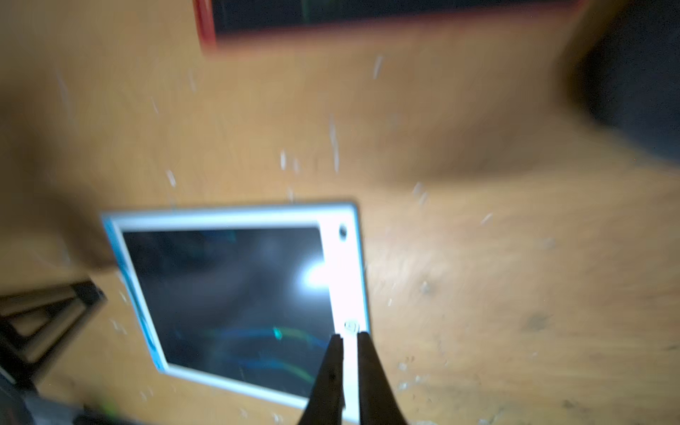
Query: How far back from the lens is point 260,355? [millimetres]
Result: 229 millimetres.
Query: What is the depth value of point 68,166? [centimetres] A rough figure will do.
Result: 25 centimetres.
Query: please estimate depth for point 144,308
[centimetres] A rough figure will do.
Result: 27 centimetres.
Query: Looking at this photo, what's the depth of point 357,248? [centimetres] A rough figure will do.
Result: 17 centimetres.
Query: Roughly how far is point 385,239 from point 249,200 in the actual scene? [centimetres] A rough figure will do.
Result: 11 centimetres.
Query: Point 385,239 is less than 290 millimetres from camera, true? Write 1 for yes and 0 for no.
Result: 1
